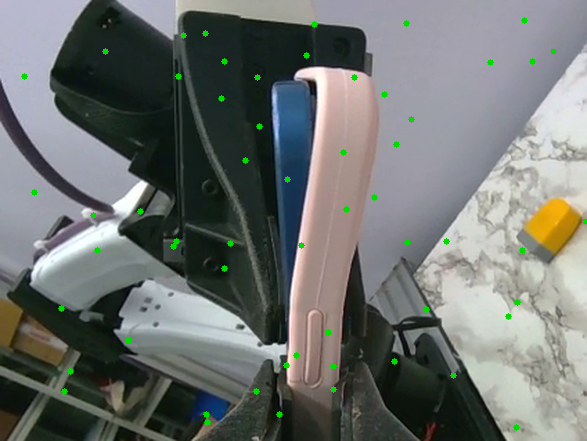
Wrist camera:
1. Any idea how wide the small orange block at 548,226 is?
5.2 centimetres
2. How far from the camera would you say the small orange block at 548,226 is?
48.7 centimetres
